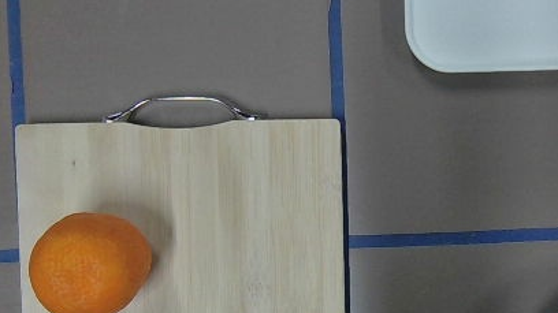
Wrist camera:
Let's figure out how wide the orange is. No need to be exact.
That'd be about 77 mm.
